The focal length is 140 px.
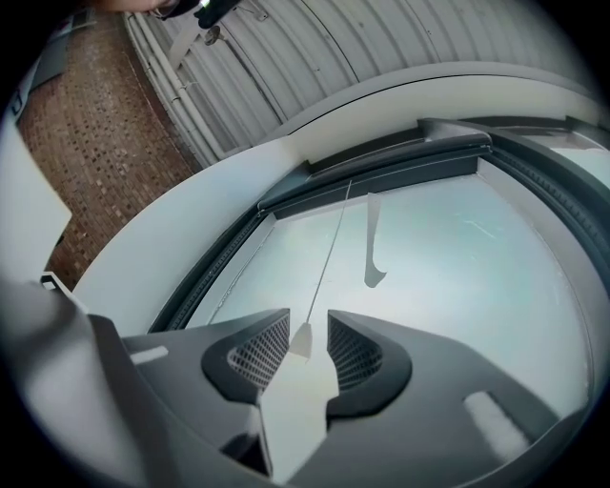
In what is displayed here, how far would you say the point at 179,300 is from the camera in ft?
1.013

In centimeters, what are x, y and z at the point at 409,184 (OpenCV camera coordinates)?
(29.0, -15.2, 34.2)

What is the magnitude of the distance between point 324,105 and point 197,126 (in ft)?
4.141

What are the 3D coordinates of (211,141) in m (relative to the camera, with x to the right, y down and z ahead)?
(-0.922, -0.933, 1.078)

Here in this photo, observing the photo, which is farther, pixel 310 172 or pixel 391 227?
pixel 310 172

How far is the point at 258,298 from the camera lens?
12.37 inches

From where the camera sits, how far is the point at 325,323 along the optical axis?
198 mm

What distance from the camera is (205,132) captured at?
1.021 meters

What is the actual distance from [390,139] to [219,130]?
1.793 m

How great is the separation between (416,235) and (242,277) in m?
0.469

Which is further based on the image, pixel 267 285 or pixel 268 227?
pixel 268 227

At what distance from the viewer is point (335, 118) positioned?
2.669ft

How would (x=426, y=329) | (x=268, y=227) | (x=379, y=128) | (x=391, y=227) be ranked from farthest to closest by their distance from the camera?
(x=379, y=128) > (x=268, y=227) > (x=391, y=227) > (x=426, y=329)

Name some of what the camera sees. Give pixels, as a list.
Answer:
- cord (329, 255)

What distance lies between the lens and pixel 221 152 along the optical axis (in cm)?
115.9

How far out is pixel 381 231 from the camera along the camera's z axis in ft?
0.928

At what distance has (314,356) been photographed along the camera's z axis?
167 millimetres

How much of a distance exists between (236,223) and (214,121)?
172.9 cm
